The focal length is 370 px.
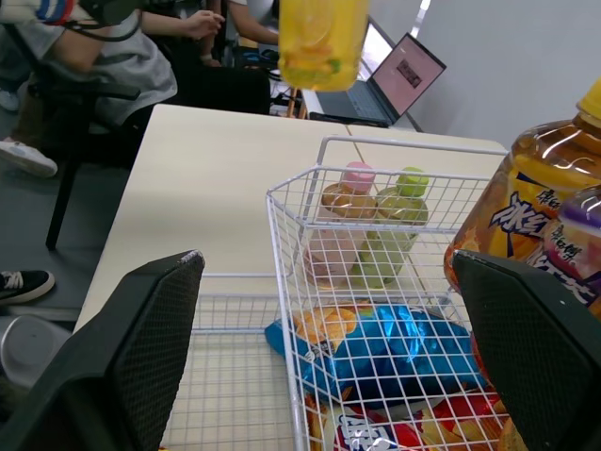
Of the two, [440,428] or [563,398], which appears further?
[440,428]

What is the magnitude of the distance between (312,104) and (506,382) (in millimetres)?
1183

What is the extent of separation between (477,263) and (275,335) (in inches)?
11.53

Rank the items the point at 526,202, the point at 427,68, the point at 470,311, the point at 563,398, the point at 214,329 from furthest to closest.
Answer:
the point at 427,68 > the point at 214,329 > the point at 526,202 > the point at 470,311 > the point at 563,398

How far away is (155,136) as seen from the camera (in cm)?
63.8

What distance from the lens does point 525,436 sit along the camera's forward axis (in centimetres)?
7.4

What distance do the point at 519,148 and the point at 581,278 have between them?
3.70 inches

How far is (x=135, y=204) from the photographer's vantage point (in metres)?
0.498

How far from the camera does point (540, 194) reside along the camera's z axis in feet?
0.713

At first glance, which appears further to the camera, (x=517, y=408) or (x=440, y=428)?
(x=440, y=428)

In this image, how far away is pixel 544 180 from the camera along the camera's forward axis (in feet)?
0.700

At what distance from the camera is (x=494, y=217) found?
24.8 cm

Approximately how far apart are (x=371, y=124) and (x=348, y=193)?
0.852 metres

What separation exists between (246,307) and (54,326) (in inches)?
10.13

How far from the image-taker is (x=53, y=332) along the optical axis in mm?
449

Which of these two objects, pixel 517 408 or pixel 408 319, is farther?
pixel 408 319

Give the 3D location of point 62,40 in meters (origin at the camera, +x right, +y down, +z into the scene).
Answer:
(-0.627, -0.488, 0.960)

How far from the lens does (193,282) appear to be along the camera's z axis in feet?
0.311

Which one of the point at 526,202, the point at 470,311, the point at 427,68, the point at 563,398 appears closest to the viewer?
the point at 563,398

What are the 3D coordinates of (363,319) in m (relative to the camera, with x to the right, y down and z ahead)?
(0.051, 0.077, 0.302)

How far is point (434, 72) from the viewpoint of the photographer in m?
1.170

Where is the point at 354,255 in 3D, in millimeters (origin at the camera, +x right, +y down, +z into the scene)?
(62, 34, 425)

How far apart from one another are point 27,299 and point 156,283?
1.375m
